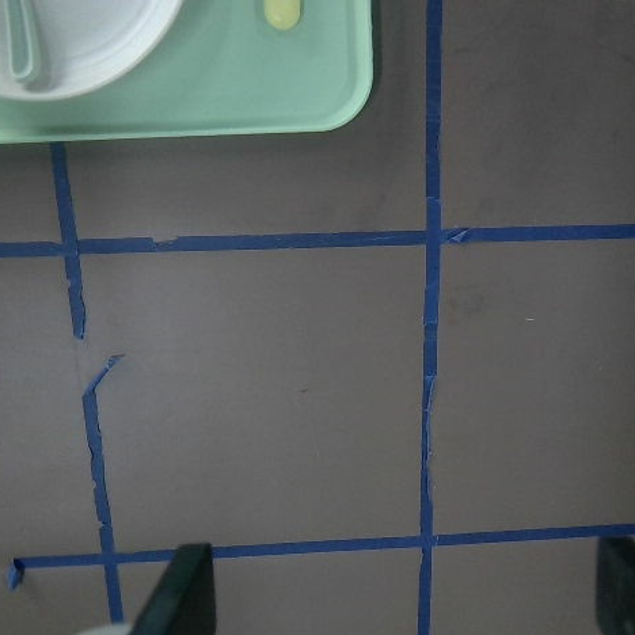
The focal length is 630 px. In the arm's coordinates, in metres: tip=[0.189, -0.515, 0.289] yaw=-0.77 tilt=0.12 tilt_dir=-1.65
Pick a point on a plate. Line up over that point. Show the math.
Plate: pixel (94, 41)
Going straight down, the gripper lands at: (343, 332)
Error right in the picture: about -0.147 m
Error up in the picture: about 0.189 m
Picture right, in the arm's axes = (cos(yaw), sin(yaw)) = (cos(-0.77), sin(-0.77)) = (0.718, -0.696)
Picture up, in the arm's axes = (-sin(yaw), cos(yaw)) = (0.696, 0.718)
Move = error right * picture right + error up * picture up = -0.147 * (0.718, -0.696) + 0.189 * (0.696, 0.718) = (0.026, 0.238) m
Target = tip + move = (0.189, -0.515) + (0.026, 0.238) = (0.215, -0.277) m
Distance to move = sqrt(0.026^2 + 0.238^2) = 0.239 m
Lined up already (within 0.02 m)? 0.239 >= 0.02, so no
